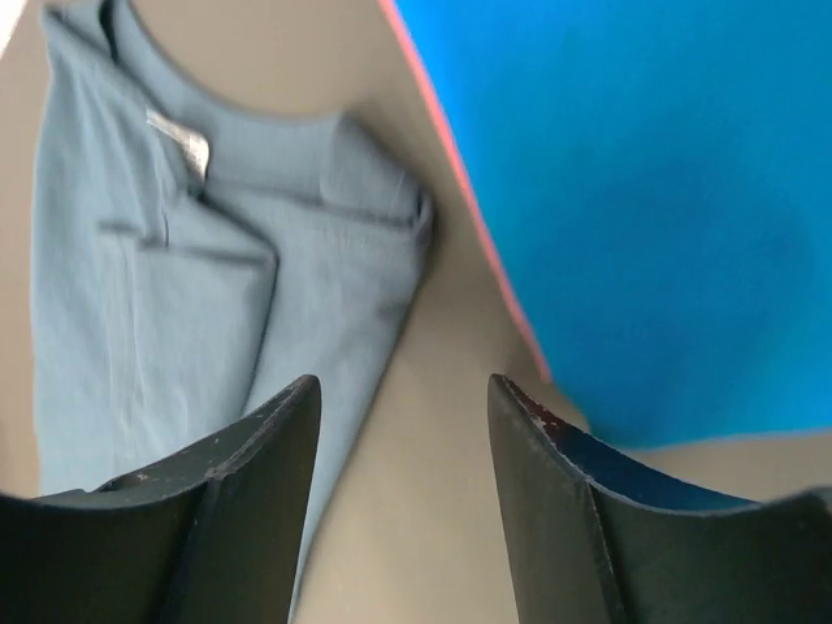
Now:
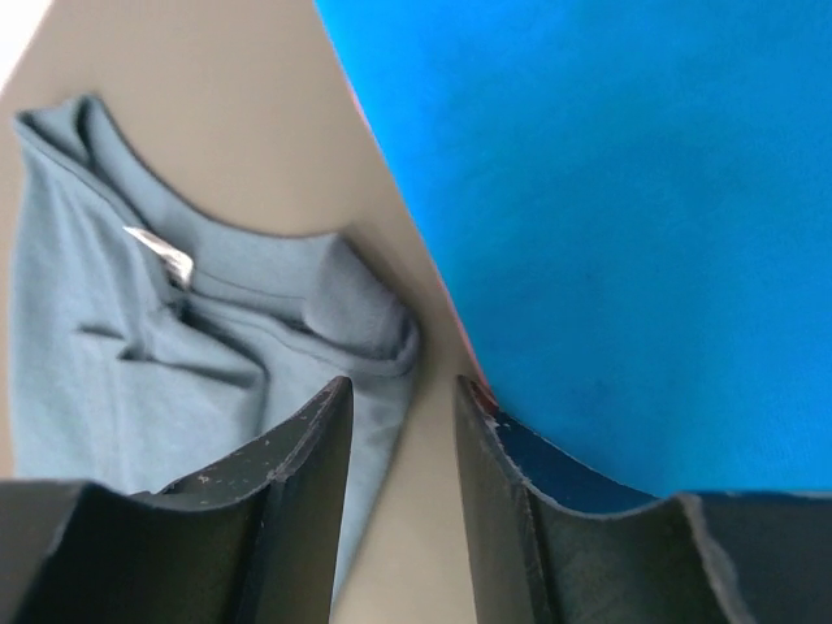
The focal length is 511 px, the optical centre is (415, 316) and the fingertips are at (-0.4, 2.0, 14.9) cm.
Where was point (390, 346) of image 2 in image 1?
[404, 215]
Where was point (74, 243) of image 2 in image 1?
[96, 138]
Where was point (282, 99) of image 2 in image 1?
out of view
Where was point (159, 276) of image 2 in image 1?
[177, 164]
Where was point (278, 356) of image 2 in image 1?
[290, 235]
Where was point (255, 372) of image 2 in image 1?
[266, 255]
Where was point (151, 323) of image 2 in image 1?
[168, 209]
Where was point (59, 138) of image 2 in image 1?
[84, 30]
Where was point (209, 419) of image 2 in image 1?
[220, 303]
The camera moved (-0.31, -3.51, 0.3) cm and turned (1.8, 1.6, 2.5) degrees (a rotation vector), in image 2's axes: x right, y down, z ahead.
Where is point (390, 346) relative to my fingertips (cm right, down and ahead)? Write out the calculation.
Same point in image 1: (404, 215)
Lens distortion: small
Corrected for the turn = (404, 215) rotated by (-1.8, -1.6, -2.5) degrees = (386, 232)
Shift in y = 232 − 346 = -114 px
Pixels from centre = 232 − 316 = -84 px
Depth = (focal length × move down − pixels from centre × move ahead) ÷ shift = (511 × (-3.51) − (-84) × 0.3) ÷ (-114) = (-1793.61 − (-25.2)) ÷ (-114) = -1768.41 ÷ (-114) = 15.5 cm
Right of the camera = (x − centre x) × depth ÷ focal length = (390 − 415) × 15.5 ÷ 511 = -0.8 cm
Down from the camera = (y − centre y) × depth ÷ focal length = (346 − 316) × 15.5 ÷ 511 = 0.9 cm
From the fingertips = (right, down, depth) − fingertips = (-0.8, 0.9, 15.5) − (-0.4, 2.0, 14.9) = (-0.4, -1.1, 0.6) cm
Is that point where the fingertips would close? maybe
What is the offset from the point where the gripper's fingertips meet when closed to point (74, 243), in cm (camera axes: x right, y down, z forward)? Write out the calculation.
Same point in image 1: (96, 138)
Lens distortion: small
Corrected for the turn = (96, 138) rotated by (-1.8, -1.6, -2.5) degrees = (72, 167)
Shift in y = 167 − 243 = -76 px
Pixels from centre = 167 − 316 = -149 px
Depth = (focal length × move down − pixels from centre × move ahead) ÷ shift = (511 × (-3.51) − (-149) × 0.3) ÷ (-76) = (-1793.61 − (-44.7)) ÷ (-76) = -1748.91 ÷ (-76) = 23.0 cm
Right of the camera ≈ -15.6 cm
Down from the camera ≈ -3.3 cm
From the fingertips = (right, down, depth) − fingertips = (-15.6, -3.3, 23.0) − (-0.4, 2.0, 14.9) = (-15.2, -5.3, 8.1) cm
Is that point where the fingertips would close? no
